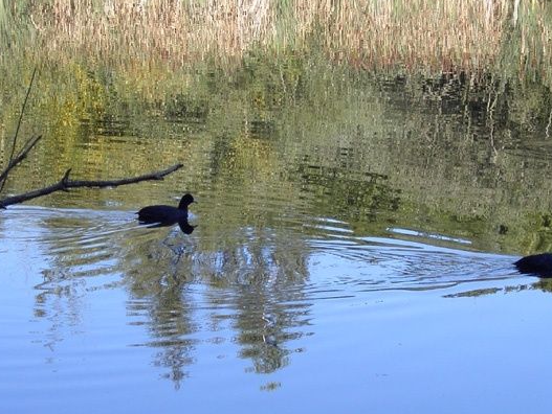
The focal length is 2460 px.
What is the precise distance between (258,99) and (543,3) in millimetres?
20852

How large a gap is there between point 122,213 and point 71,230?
90 centimetres

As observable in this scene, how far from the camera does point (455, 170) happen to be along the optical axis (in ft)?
68.1

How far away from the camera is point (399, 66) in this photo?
1248 inches

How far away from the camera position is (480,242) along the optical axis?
52.9ft

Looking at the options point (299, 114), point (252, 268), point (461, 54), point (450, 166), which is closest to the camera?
point (252, 268)

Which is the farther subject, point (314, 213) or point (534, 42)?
point (534, 42)

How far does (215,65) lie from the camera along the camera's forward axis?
31.1m

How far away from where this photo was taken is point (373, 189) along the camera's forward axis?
18681mm

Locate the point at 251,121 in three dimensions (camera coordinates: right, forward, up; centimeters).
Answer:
(-24, 2428, 84)

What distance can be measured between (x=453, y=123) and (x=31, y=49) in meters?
9.03

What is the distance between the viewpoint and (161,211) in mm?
16063

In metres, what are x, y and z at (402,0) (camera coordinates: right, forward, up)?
(2.46, 47.72, 4.02)

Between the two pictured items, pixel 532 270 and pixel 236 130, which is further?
pixel 236 130

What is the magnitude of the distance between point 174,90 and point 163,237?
457 inches

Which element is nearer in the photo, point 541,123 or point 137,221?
point 137,221

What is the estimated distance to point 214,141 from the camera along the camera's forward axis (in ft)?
72.3

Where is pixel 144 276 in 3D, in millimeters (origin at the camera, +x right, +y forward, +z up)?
(-775, 14439, -409)

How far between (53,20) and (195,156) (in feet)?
59.1

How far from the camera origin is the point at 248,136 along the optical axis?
890 inches

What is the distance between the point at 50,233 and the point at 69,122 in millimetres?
7435

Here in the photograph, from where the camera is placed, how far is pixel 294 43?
35555mm

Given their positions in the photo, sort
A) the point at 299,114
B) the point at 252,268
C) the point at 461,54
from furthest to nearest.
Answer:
the point at 461,54 → the point at 299,114 → the point at 252,268
